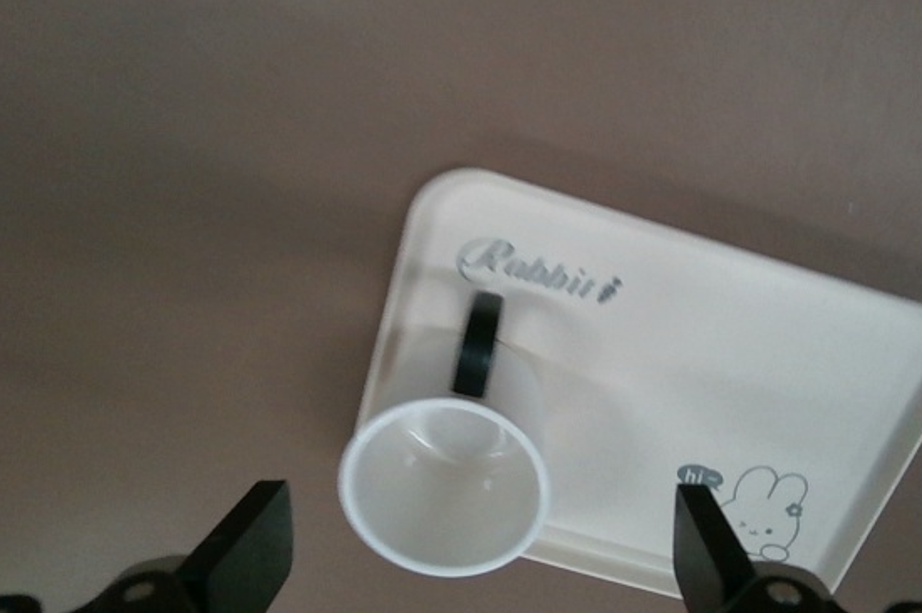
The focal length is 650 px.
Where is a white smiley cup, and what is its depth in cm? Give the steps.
Location: (445, 491)
Opposite edges: (397, 563), (522, 359)
Size in pixels = sqrt((522 - 397)^2 + (563 - 359)^2) = 239 px
Real size ≈ 11.9 cm
Depth = focal length * real size / size in pixels = 650 * 11.9 / 239 = 32.4 cm
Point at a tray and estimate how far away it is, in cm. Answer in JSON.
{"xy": [761, 379], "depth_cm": 36.3}
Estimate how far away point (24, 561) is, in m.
0.42
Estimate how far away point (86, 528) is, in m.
0.41
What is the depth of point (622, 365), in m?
0.36
